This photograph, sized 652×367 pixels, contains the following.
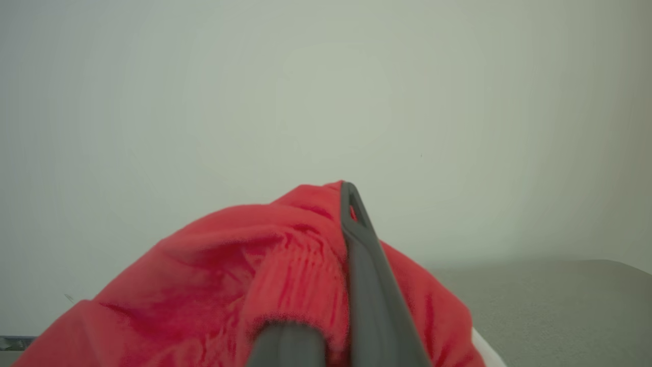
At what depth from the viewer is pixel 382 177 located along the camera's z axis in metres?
0.583

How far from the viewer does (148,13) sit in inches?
16.44

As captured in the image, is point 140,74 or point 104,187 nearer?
point 140,74

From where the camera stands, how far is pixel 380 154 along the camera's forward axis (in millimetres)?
561

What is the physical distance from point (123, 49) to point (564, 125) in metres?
0.926

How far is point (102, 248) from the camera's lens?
56.9 cm

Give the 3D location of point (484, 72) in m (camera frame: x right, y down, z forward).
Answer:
(0.330, -0.232, 0.518)

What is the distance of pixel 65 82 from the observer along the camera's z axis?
0.443 metres

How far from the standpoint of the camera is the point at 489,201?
64.1 cm

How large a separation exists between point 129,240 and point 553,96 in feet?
3.327

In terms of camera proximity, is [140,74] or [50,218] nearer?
[140,74]

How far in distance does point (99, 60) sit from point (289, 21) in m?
0.350

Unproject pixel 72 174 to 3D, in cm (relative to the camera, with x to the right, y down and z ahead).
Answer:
(-52.5, -1.8, 50.4)

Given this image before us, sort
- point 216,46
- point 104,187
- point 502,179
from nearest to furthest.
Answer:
point 216,46 < point 104,187 < point 502,179

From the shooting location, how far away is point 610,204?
619mm

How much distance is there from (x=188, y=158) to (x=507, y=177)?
74.5 centimetres

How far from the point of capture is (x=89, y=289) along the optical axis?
60.2cm

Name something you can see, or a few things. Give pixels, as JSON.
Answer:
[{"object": "red cloth", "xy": [229, 276]}]
